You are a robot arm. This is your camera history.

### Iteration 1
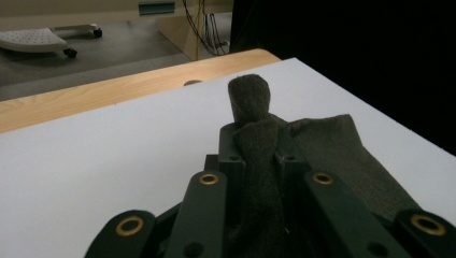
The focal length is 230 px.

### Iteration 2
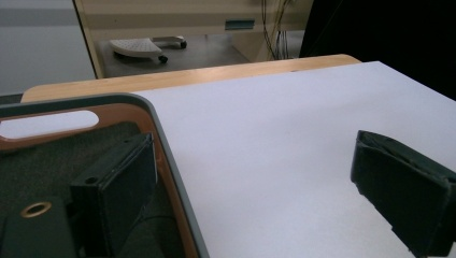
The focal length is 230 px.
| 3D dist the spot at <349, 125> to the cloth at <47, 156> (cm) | 41 |
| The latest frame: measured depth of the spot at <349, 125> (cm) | 39 |
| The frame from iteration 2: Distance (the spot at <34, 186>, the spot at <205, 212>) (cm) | 15 |
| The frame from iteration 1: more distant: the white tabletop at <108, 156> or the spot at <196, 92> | spot at <196, 92> |
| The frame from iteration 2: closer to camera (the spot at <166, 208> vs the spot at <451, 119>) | spot at <166, 208> |
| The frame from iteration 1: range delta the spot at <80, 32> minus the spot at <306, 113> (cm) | 132 |
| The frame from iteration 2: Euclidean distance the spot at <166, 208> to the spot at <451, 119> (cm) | 54 |
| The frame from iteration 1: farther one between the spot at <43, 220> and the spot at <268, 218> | spot at <43, 220> |
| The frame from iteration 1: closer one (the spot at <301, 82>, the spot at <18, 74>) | spot at <301, 82> |
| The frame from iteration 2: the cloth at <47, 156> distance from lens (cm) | 19 |
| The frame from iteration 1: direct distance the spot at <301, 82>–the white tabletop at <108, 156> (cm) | 36 |
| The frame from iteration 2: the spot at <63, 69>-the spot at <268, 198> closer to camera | spot at <268, 198> |
